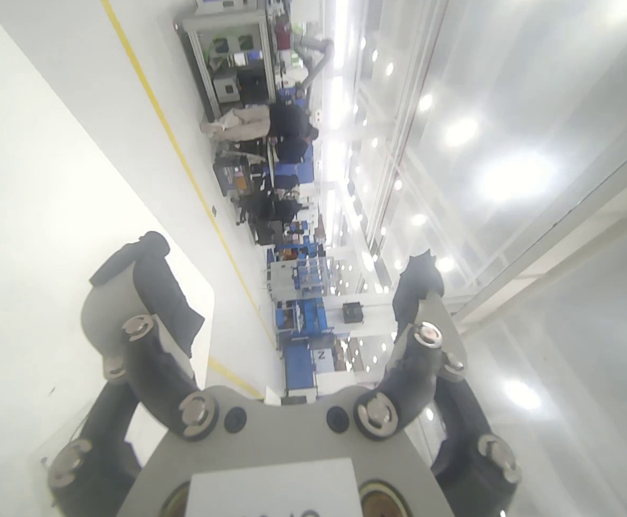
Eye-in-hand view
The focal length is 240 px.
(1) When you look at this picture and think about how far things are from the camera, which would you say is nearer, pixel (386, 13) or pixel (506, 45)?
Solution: Pixel (506, 45)
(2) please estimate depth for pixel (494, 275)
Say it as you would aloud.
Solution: Four hundred sixty-nine centimetres
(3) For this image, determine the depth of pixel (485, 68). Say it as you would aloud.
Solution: Three hundred sixty-one centimetres
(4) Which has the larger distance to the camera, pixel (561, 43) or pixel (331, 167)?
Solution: Pixel (331, 167)
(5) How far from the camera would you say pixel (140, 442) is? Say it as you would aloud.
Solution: Forty-five centimetres
